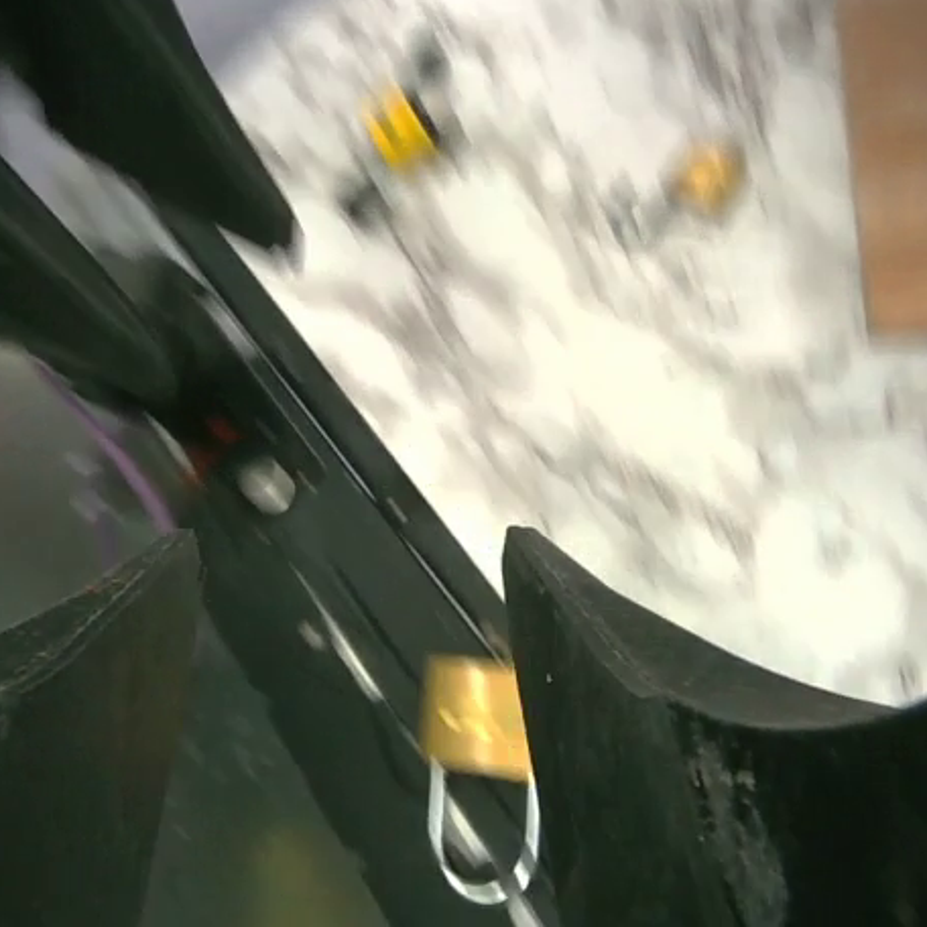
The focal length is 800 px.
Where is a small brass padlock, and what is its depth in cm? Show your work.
Location: (474, 734)
Edges: (474, 773), (480, 659)
Apparent span = sqrt((480 - 474)^2 + (773 - 659)^2) = 114 px
Real span: about 5.5 cm
Distance = focal length * real span / apparent span = 800 * 5.5 / 114 = 38.6 cm
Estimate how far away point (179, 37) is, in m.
0.161
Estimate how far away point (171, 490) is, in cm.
53.5
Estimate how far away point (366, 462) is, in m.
0.494
